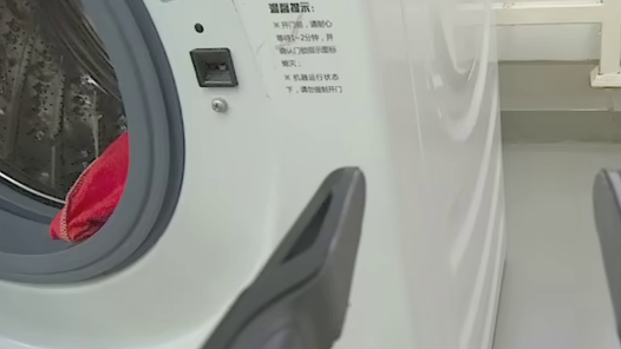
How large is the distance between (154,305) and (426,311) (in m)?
0.197

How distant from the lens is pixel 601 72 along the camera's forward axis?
0.982 metres

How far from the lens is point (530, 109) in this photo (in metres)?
0.990

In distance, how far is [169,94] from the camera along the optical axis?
345 mm

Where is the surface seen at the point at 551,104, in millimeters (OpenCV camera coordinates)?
(434, -122, 985)

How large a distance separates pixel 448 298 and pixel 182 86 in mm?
233

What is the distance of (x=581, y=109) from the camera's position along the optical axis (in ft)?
3.132

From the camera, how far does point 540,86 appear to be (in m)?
1.049

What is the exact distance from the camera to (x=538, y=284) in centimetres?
73.3

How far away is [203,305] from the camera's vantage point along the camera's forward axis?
0.434 meters

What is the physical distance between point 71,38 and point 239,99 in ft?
1.636

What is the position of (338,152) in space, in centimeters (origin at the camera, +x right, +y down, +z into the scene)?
(1.4, -1.1, 29.8)

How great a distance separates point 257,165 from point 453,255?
0.564ft

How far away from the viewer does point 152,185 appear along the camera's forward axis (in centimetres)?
38.4

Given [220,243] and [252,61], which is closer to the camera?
[252,61]

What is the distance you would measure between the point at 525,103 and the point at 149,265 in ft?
2.571

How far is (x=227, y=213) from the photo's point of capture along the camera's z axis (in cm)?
37.7

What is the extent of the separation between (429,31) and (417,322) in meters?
0.172

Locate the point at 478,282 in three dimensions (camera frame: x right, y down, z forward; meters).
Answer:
(0.158, 0.104, 0.547)
